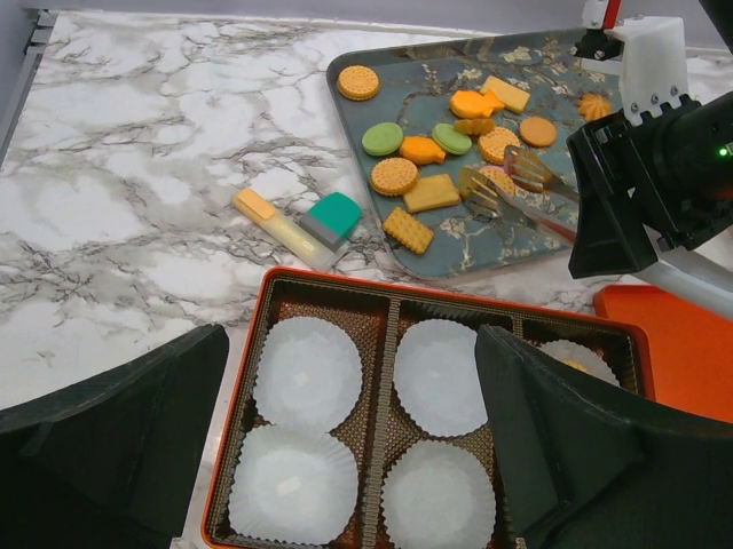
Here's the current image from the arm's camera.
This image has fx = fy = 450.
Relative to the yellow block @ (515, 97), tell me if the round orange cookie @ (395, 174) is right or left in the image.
left
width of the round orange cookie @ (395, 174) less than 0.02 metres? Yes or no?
no
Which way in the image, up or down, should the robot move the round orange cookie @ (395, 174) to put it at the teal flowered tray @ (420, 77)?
up
